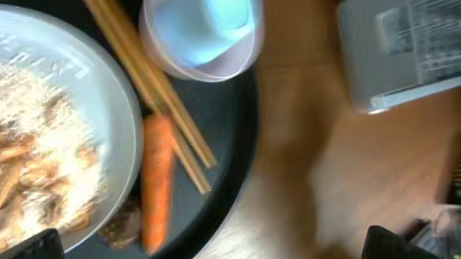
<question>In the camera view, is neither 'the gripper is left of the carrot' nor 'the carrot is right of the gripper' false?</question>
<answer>no</answer>
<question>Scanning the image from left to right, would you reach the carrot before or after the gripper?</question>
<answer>before</answer>
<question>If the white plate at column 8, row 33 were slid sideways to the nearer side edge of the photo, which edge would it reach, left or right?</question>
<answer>left</answer>
